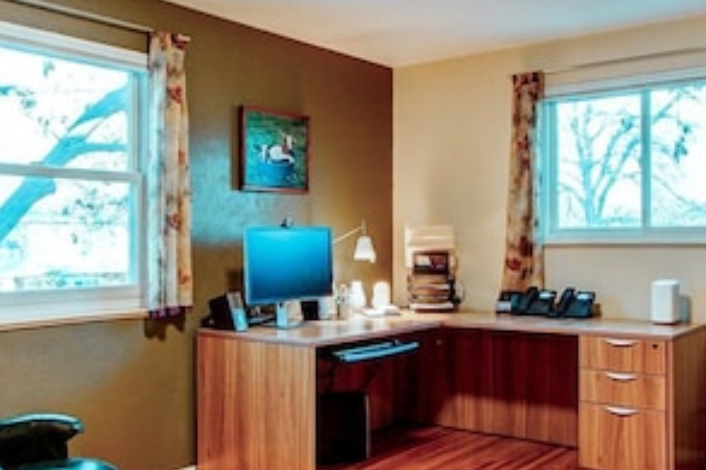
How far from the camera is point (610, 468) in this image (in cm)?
386

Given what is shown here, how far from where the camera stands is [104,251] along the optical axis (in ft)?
12.0

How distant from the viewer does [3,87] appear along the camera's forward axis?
3.29m

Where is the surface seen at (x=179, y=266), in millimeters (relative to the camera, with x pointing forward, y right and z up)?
(3775, -868, -160)

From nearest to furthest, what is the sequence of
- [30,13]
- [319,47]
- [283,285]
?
[30,13] → [283,285] → [319,47]

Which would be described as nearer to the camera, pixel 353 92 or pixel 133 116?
pixel 133 116

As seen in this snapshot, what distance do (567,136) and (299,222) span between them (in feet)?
5.73

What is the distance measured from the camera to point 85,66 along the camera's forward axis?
11.8ft

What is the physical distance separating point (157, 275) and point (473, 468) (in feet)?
6.57

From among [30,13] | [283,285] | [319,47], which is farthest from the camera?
[319,47]

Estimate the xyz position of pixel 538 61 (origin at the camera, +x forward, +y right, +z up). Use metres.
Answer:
(4.88, 1.14, 1.07)

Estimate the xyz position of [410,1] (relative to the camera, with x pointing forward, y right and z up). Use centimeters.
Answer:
(401, 29, 119)

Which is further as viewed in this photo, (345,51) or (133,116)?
(345,51)

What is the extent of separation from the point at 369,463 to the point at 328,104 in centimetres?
224

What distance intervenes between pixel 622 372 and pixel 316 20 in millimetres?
2478

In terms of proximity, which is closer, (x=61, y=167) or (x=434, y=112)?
(x=61, y=167)

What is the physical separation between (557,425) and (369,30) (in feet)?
8.57

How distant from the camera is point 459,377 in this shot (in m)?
5.06

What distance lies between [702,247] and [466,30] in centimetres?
181

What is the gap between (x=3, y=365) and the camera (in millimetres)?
3120

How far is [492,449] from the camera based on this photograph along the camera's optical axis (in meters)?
4.57

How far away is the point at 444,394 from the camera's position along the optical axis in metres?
5.12

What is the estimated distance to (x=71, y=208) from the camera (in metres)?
3.52
